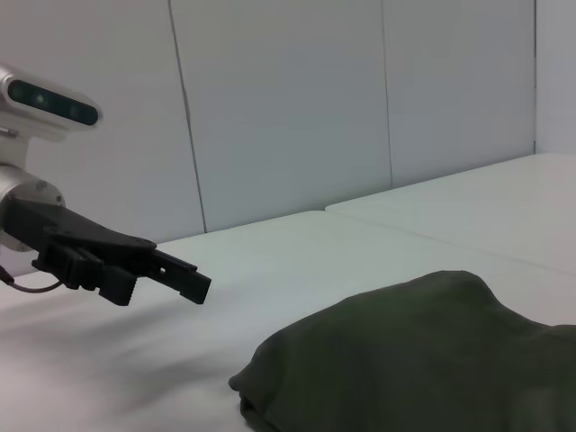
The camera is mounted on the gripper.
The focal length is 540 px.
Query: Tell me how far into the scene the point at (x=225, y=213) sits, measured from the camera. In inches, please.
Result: 34.9 in
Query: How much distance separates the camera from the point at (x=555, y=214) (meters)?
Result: 0.738 m
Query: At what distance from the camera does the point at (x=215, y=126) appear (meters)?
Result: 0.850 m
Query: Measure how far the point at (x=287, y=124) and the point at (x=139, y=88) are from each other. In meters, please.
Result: 0.247 m
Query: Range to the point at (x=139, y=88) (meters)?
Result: 0.784 m
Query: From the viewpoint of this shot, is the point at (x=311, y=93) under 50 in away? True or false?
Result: true
